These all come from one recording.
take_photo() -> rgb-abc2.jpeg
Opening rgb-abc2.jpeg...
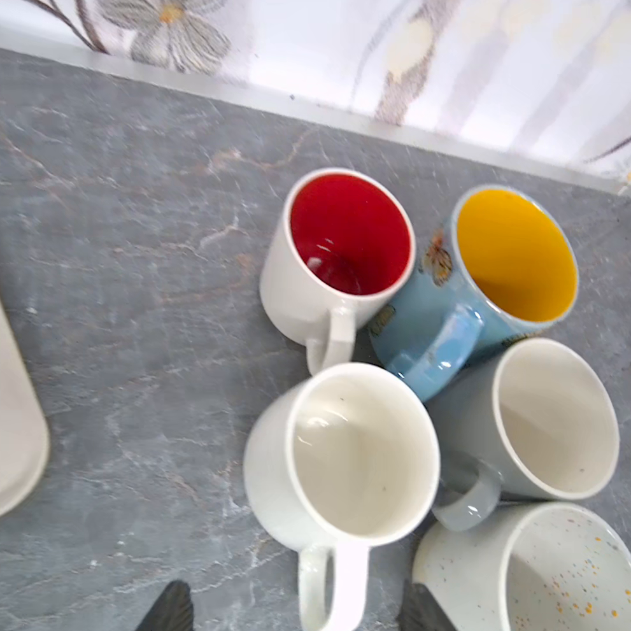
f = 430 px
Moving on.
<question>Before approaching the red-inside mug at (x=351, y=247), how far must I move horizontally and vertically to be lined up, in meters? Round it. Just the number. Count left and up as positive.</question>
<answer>[-0.04, 0.02]</answer>
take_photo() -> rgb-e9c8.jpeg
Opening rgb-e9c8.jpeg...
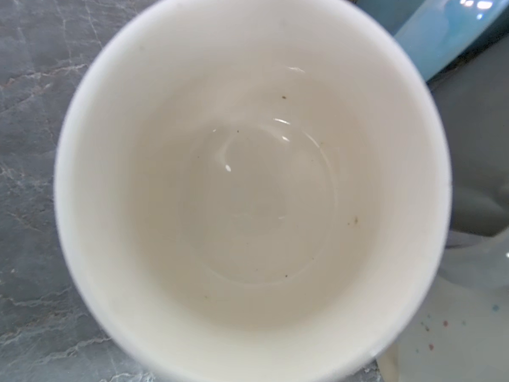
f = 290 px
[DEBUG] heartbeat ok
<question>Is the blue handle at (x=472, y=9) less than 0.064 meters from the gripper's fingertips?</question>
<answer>Nope.</answer>
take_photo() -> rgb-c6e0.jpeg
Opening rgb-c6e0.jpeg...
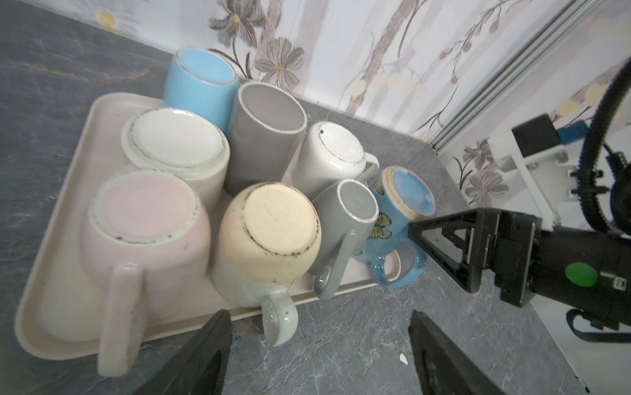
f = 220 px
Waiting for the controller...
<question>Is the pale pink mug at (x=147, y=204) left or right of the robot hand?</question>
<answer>left</answer>
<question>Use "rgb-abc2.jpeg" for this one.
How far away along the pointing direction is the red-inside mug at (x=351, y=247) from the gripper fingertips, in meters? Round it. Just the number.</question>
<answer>0.24</answer>
